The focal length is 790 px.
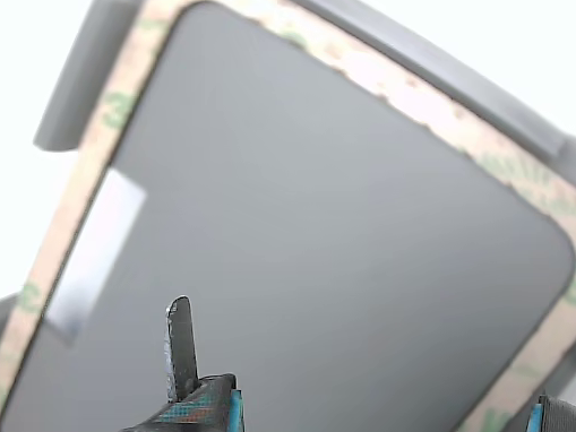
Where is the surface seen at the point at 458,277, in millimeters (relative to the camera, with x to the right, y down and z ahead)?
(50, 18, 224)

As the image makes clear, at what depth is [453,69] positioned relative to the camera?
0.202m

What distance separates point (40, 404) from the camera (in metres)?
0.285

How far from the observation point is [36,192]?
0.325 m

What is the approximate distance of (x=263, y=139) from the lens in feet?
0.763

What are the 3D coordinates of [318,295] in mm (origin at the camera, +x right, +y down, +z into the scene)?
(9, 24, 240)

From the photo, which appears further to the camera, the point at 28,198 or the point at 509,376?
the point at 28,198

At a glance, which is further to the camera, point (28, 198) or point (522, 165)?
point (28, 198)

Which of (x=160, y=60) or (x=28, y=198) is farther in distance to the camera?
(x=28, y=198)

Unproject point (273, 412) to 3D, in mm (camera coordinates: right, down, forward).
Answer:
(-5, 65, 253)

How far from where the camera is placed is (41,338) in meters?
0.277

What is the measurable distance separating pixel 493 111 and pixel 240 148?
0.079 m

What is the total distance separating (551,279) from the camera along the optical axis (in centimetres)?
21.4

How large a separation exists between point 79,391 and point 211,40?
0.457 ft

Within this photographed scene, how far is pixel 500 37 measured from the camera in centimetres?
25.2

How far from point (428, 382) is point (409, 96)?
0.288 ft

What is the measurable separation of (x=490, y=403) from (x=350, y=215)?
7.2 cm

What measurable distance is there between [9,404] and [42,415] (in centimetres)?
1.7

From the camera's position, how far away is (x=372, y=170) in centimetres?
22.4

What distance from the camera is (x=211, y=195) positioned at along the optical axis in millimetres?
243

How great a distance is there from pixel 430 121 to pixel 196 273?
0.299 feet
